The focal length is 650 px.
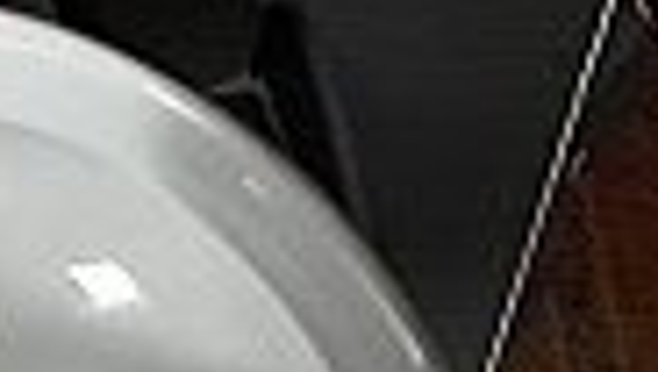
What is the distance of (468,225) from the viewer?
415 mm

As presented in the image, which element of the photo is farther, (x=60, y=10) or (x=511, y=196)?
(x=60, y=10)

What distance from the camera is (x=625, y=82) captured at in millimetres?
408

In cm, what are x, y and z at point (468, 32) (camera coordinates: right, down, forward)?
(8.5, -9.5, 40.4)

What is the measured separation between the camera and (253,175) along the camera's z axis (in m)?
0.112

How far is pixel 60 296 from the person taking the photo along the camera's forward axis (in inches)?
6.13

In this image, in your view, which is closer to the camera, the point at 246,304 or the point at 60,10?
the point at 246,304

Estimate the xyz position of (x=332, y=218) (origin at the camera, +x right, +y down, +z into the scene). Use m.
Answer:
(0.000, 0.006, 0.113)

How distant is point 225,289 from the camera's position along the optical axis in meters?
0.150

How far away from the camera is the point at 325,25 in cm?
43.7

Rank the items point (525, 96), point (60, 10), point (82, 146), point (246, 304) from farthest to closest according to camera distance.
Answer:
1. point (60, 10)
2. point (525, 96)
3. point (246, 304)
4. point (82, 146)

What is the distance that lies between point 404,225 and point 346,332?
1.068 ft

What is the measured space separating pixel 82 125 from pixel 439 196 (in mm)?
327

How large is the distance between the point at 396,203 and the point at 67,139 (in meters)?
0.323

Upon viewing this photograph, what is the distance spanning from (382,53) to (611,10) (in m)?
0.133

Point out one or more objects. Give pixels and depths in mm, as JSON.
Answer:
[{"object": "white bowl", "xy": [17, 304], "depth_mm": 154}]

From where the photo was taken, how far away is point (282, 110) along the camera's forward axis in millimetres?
451

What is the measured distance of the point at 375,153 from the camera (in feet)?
1.422
